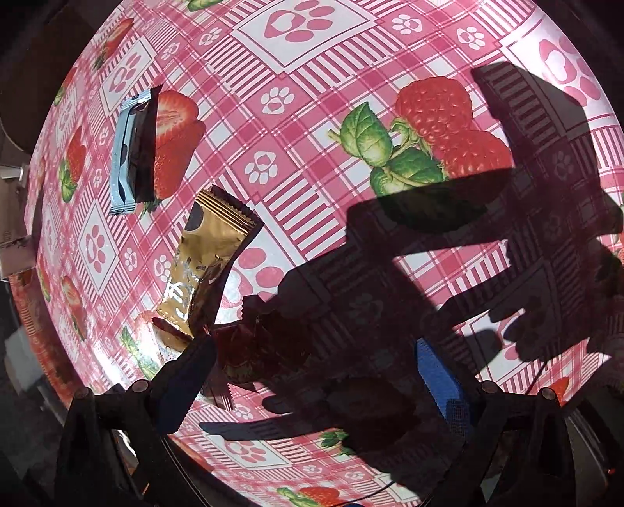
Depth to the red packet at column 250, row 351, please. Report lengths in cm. 13.3 centimetres
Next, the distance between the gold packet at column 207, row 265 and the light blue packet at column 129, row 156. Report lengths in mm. 101 millimetres
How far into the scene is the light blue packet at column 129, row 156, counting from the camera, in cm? 11.5 centimetres
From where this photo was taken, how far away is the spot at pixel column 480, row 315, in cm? 10.6 centimetres
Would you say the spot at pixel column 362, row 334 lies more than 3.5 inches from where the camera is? Yes
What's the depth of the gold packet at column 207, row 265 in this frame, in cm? 11.7 centimetres
